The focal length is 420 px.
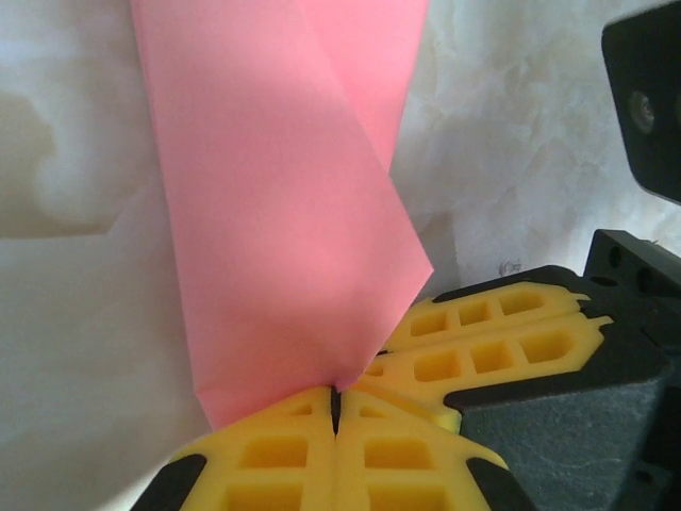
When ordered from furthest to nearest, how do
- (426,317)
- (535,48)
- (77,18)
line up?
1. (535,48)
2. (426,317)
3. (77,18)

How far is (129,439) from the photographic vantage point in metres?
0.085

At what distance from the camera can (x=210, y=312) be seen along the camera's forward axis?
0.080m

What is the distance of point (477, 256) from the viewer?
14.6 cm

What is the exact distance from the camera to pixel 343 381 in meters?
0.093

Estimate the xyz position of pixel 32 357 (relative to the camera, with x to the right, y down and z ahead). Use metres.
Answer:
(-0.053, 0.017, 0.072)

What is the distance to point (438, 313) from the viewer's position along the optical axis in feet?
0.379

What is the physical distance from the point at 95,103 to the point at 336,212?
0.047 m

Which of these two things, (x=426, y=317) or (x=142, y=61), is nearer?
(x=142, y=61)

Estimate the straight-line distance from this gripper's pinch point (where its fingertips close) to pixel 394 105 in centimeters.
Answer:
7.4

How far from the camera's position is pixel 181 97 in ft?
0.233

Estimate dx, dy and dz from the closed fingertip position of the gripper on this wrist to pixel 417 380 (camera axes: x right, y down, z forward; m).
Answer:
(0.019, -0.006, 0.004)

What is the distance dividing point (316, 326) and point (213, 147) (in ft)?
0.130

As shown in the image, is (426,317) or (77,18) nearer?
(77,18)

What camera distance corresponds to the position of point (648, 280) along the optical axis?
0.106 meters

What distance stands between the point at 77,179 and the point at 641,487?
0.123m

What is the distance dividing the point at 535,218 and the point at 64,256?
0.159 metres

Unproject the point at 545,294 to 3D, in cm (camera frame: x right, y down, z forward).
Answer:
(5.3, 0.9, 10.5)

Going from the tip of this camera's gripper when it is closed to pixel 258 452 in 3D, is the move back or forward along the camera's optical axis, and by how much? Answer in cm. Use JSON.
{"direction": "back", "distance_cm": 2.3}

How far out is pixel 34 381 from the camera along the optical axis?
0.073 m

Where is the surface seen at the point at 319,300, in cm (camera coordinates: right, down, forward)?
(-0.3, 0.8, 8.5)

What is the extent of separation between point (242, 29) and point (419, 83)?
0.060m

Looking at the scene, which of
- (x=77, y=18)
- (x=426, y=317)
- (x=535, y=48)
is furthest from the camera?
(x=535, y=48)

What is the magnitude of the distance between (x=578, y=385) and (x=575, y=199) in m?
0.136

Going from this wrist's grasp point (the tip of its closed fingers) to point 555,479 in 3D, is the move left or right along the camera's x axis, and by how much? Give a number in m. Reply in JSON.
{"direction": "right", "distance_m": 0.042}

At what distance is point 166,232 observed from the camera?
8.2 cm

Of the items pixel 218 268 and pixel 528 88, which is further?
pixel 528 88
